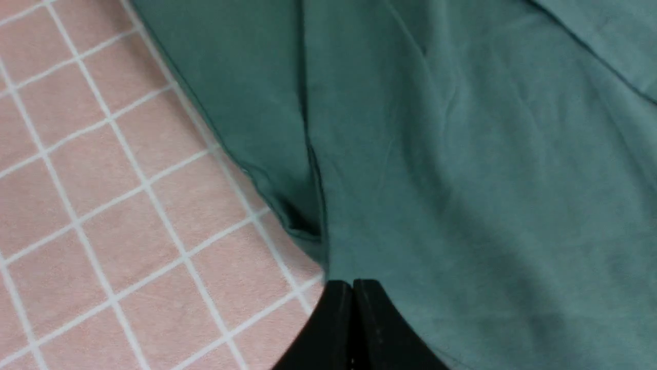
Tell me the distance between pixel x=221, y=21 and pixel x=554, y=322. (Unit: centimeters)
about 25.2 cm
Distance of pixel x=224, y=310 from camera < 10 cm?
no
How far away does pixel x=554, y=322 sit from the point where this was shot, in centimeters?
about 24.6 cm
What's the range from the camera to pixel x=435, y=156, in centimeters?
about 26.6 cm
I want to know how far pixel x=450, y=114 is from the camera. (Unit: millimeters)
about 275 mm
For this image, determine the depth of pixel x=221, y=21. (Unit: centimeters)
about 27.8 cm
